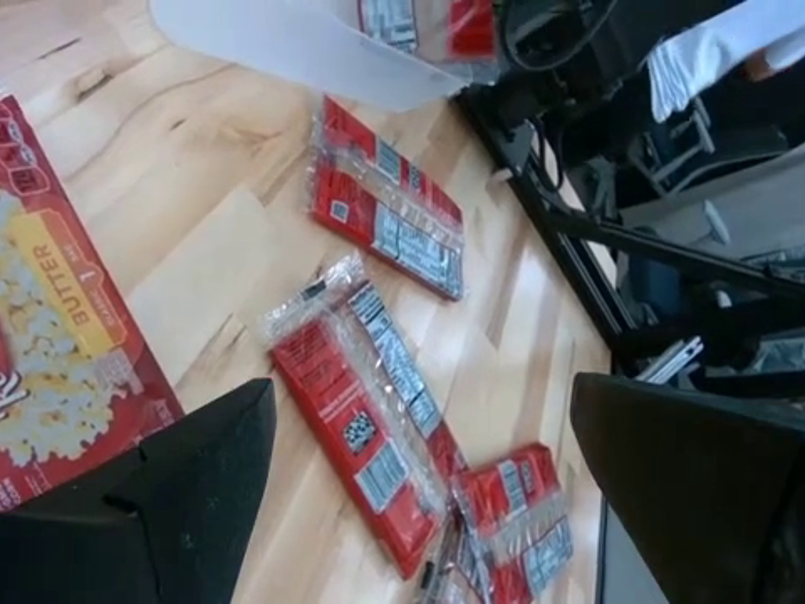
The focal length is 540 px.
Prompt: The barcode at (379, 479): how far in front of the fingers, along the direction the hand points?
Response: approx. 17.9 centimetres

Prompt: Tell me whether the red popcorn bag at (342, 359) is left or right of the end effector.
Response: left

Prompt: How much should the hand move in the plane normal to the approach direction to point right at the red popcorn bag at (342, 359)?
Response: left by 2.9 centimetres, down by 9.0 centimetres

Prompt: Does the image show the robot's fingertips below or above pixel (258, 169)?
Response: below

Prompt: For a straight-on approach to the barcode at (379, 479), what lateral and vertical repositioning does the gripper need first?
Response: left by 0.6 centimetres, down by 15.5 centimetres

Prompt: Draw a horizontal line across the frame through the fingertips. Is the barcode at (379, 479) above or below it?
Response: below

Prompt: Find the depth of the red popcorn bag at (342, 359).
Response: approx. 33.9 centimetres

